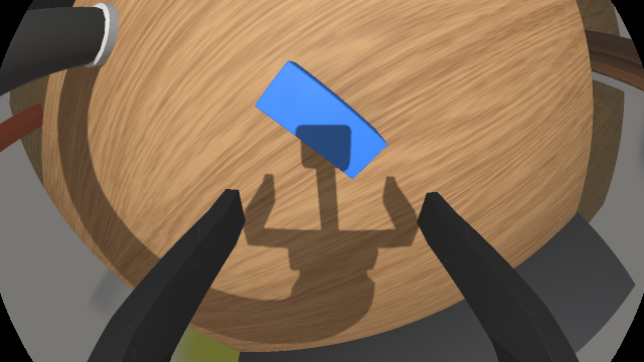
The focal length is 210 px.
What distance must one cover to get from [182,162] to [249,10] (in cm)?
18.6

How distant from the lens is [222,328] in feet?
1.647

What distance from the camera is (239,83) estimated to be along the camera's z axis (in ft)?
0.587

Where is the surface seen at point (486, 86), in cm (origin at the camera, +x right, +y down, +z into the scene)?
(18.5, -10.6, 17.1)

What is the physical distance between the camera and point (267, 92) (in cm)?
14.2

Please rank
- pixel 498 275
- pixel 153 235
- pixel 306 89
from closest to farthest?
pixel 498 275
pixel 306 89
pixel 153 235

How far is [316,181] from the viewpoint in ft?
0.766

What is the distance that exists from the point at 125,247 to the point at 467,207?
0.680 m

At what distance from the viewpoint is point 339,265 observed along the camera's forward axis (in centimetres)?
30.9

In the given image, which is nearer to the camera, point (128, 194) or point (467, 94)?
point (467, 94)

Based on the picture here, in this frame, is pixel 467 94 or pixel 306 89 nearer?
pixel 306 89

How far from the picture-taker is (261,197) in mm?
245

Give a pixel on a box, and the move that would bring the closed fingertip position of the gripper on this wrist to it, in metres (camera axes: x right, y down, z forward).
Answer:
(321,119), offset (-0.008, -0.062, 0.035)

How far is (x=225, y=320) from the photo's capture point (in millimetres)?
458

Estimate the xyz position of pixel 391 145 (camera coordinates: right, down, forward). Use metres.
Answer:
(0.073, -0.037, 0.211)

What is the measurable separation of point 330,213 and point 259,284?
0.211 meters

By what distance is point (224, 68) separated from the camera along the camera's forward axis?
0.559ft

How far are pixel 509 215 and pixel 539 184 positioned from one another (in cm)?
8.6
